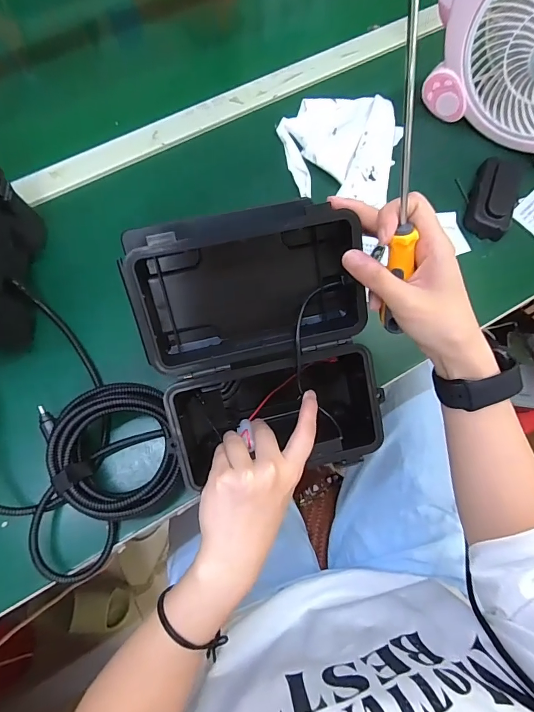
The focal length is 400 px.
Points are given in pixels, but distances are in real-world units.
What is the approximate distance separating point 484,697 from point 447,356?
0.740 ft

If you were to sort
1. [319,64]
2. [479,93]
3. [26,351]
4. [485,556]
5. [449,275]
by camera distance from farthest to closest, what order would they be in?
1. [319,64]
2. [479,93]
3. [26,351]
4. [485,556]
5. [449,275]

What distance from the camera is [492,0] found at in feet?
1.369

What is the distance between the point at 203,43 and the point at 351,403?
0.652 meters

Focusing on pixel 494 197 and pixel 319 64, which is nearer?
pixel 494 197

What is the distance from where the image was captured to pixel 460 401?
315mm

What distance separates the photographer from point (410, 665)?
31.5 centimetres

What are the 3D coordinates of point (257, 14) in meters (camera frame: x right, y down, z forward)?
(-0.015, -0.545, 0.642)

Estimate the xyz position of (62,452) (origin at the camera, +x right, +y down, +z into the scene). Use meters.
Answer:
(-0.185, 0.088, 0.363)

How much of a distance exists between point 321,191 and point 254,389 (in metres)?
0.260

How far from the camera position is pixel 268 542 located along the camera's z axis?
0.320 meters

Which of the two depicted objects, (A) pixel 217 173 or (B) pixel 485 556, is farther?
(A) pixel 217 173

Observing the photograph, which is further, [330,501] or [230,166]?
[330,501]

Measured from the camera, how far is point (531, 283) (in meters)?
0.530

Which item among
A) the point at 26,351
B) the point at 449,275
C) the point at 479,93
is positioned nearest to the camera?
the point at 449,275

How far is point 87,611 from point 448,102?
119.5 centimetres

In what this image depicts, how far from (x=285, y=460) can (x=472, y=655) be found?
0.746 feet

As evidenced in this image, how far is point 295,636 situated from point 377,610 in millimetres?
90

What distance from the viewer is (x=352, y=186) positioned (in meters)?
0.497

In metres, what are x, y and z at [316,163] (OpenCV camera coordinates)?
(0.063, -0.243, 0.507)

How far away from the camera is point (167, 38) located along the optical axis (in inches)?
25.93

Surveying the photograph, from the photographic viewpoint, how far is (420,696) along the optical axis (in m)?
0.267

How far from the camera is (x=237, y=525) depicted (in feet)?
0.996
